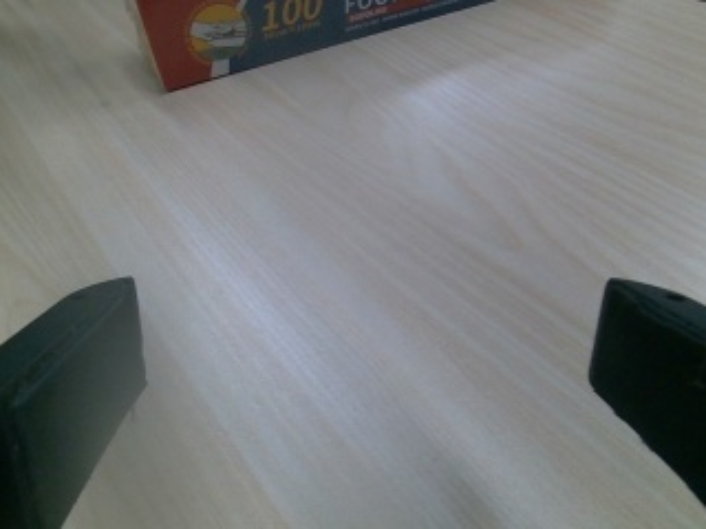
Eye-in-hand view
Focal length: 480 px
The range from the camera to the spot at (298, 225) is 20 cm.
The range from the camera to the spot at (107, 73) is 26 cm.
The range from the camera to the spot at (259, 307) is 18 cm.
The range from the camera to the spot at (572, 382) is 16 cm.
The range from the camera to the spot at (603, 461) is 15 cm.
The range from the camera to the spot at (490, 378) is 16 cm.
